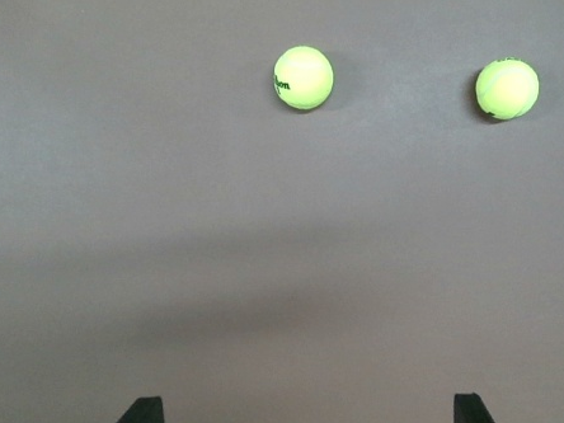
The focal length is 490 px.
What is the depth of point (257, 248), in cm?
61.3
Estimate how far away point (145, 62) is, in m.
0.585
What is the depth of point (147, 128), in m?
0.595
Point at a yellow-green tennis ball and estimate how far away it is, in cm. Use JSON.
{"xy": [304, 73], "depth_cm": 53.8}
